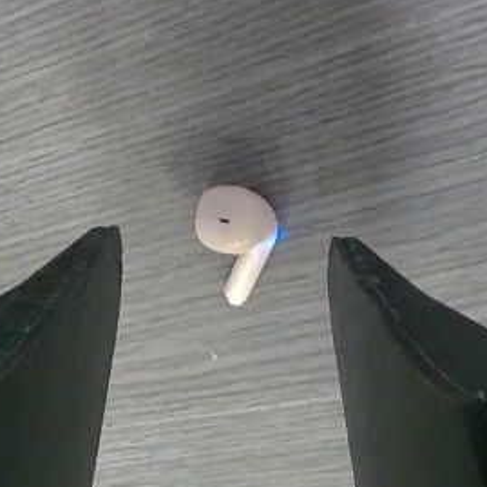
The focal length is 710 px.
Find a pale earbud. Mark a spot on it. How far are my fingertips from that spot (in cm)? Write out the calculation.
Where the fingertips would meet: at (221, 251), depth ~ 14.9 cm
Pale earbud: at (238, 225), depth ~ 15.9 cm
Forward = object depth - fingertip depth = 15.9 - 14.9 = 1.0 cm
Right of the fingertips ~ 0.4 cm
Down from the fingertips ~ -0.5 cm
Distance = sqrt(forward**2 + right**2 + down**2) = sqrt(1.0**2 + 0.4**2 + (-0.5)**2) = 1.2 cm
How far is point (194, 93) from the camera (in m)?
0.156
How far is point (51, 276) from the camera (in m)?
0.114
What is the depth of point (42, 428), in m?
0.089
